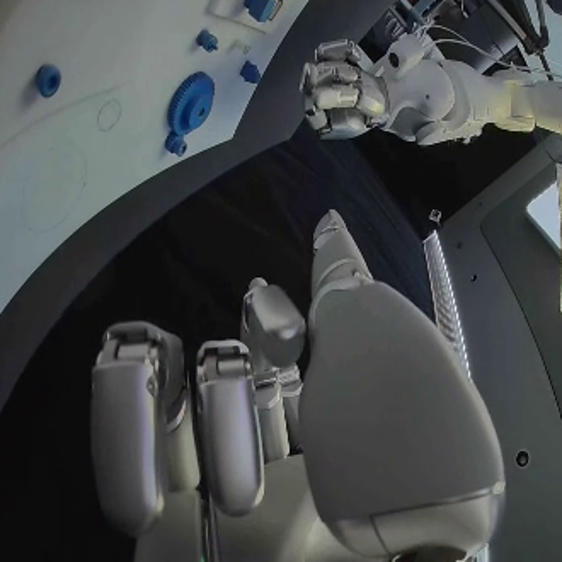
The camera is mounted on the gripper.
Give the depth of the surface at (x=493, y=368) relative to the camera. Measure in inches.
about 42 in
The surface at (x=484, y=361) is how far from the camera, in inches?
about 46 in
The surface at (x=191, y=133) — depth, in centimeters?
about 28 cm
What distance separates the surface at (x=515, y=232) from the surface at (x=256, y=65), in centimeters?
about 251 cm
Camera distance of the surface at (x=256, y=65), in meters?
about 0.29 m
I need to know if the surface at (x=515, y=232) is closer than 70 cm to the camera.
no
